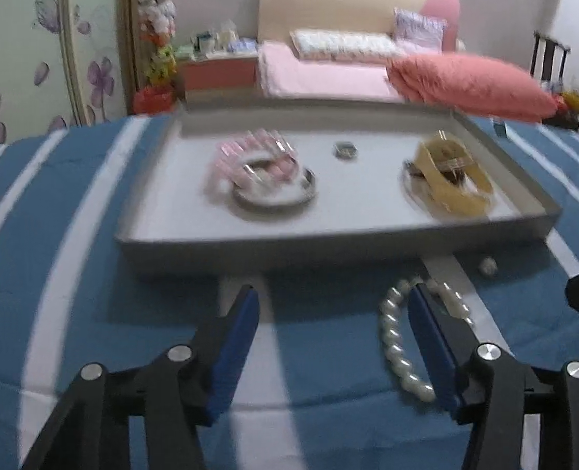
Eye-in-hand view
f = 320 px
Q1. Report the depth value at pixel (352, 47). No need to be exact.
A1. Approx. 155 centimetres

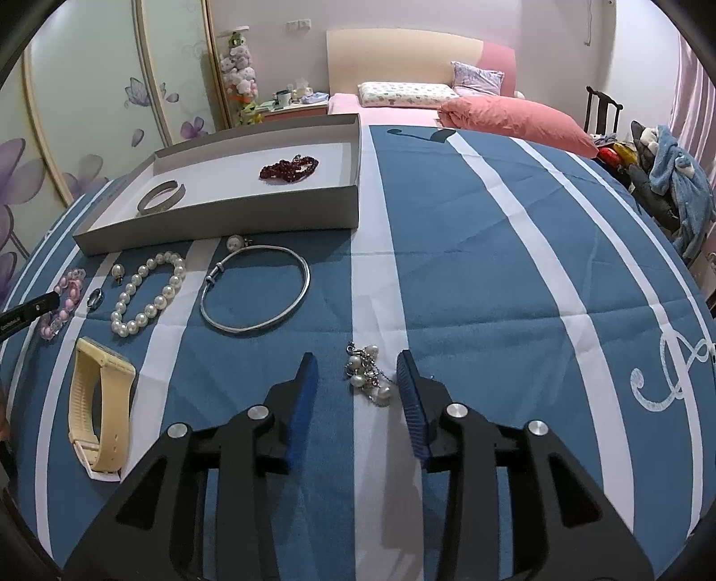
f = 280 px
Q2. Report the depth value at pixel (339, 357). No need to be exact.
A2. Approx. 13 centimetres

